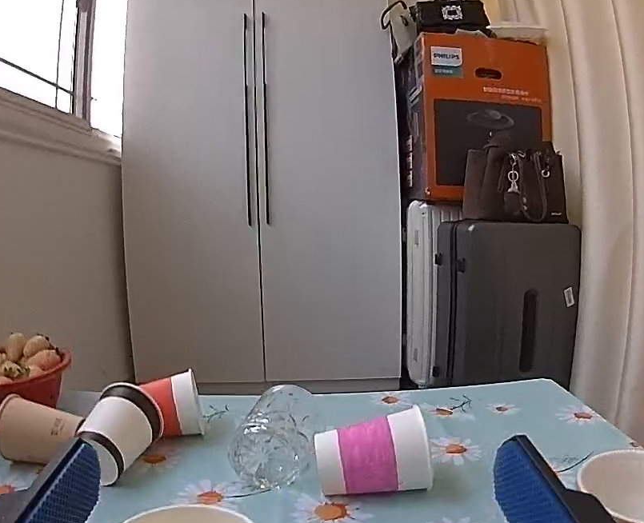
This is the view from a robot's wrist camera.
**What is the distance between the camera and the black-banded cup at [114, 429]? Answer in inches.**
Around 15.7 in.

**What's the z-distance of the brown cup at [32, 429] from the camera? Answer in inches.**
The brown cup at [32, 429] sits about 15.6 in away.

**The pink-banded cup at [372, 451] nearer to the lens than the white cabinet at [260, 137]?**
Yes.

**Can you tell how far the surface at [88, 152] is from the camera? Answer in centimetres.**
I'd say 145.6 cm.

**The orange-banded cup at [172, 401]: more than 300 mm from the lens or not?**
Yes.

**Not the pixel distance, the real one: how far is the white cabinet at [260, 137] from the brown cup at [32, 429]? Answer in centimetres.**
About 144.2 cm.

